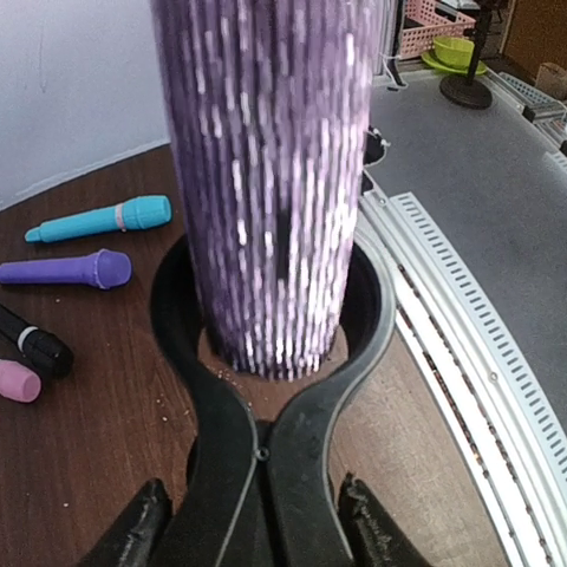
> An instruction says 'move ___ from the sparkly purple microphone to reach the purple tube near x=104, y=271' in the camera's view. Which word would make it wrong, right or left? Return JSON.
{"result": "right"}
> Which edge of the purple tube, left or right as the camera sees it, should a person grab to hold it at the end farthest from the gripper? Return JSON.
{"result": "left"}
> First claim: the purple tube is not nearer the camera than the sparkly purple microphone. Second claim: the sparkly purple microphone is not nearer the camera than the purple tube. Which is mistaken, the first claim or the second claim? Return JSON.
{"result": "the second claim"}
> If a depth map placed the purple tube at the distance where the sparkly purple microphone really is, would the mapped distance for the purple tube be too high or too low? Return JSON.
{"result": "too low"}
